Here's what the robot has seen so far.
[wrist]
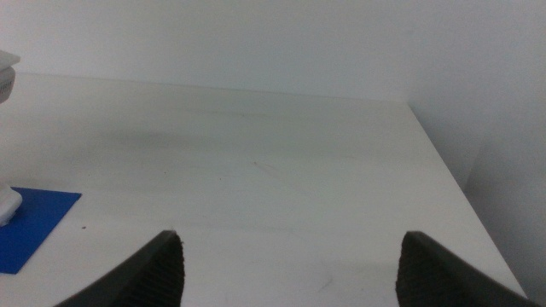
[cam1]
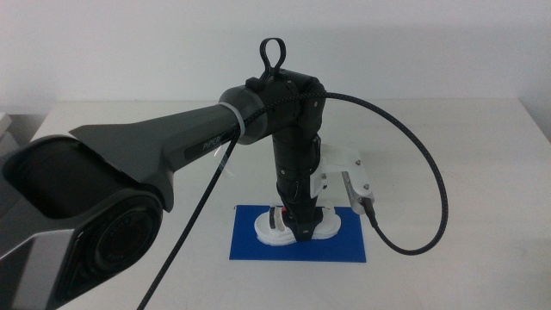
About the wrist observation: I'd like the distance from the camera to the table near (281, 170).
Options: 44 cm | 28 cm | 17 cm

44 cm

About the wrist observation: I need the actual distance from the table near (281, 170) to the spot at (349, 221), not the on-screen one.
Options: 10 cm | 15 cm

10 cm

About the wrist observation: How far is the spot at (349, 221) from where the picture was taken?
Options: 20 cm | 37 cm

37 cm

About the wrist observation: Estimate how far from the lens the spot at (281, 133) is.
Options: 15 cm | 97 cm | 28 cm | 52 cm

52 cm

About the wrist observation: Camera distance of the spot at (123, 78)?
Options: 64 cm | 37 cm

64 cm

